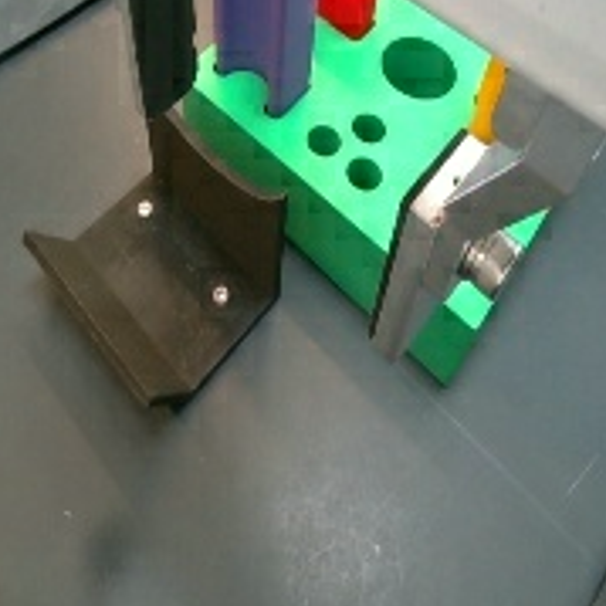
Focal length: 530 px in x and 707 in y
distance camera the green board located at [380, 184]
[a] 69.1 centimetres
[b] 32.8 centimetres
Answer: b
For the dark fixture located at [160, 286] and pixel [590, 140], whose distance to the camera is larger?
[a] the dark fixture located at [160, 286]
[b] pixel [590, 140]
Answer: a
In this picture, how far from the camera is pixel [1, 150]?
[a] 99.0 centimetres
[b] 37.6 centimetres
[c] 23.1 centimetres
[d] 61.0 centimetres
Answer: b
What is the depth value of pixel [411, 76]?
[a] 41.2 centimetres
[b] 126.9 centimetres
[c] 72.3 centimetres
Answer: a
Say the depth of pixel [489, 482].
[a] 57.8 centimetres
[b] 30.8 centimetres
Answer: b
